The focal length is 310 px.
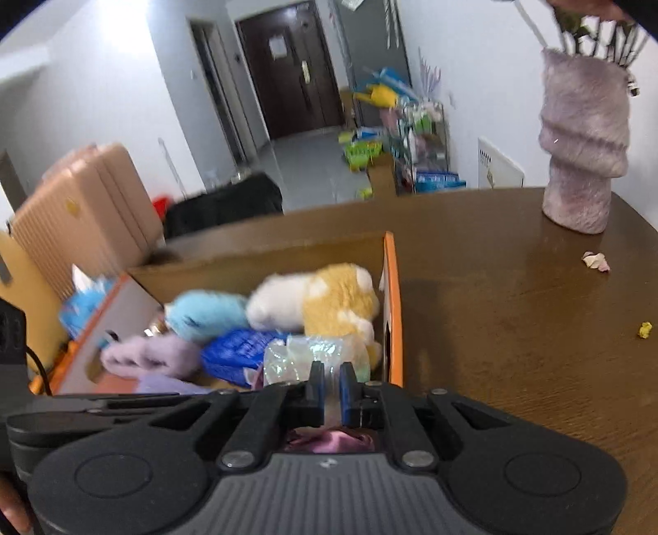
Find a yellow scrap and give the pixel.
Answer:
(645, 329)

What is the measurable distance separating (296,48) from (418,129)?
3.111 meters

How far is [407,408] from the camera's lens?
8.1cm

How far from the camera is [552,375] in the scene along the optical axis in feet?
0.632

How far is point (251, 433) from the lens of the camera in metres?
0.066

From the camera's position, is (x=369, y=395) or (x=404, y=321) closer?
(x=369, y=395)

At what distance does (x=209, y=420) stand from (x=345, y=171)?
279.3cm

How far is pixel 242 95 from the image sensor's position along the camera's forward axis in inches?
129.03

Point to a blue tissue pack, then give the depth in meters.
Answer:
[235,350], 0.241 meters

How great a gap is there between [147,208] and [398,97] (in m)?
2.075

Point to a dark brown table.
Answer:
[514, 329]

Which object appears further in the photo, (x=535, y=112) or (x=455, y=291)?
(x=535, y=112)

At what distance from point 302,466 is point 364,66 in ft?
9.392

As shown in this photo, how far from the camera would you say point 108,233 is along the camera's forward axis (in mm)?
370

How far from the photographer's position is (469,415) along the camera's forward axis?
0.249ft

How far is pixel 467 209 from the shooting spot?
38.7cm

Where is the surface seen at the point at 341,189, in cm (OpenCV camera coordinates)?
(8.7, -85.7, 233.5)

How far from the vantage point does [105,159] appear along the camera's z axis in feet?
1.149

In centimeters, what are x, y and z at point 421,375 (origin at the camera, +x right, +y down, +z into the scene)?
(7.1, 6.1, 22.8)

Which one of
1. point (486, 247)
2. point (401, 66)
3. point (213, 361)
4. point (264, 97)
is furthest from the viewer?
point (264, 97)

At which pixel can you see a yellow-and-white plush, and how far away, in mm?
[325, 301], 233 mm

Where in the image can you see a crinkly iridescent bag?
(304,358)

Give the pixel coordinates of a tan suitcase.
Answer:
(86,206)
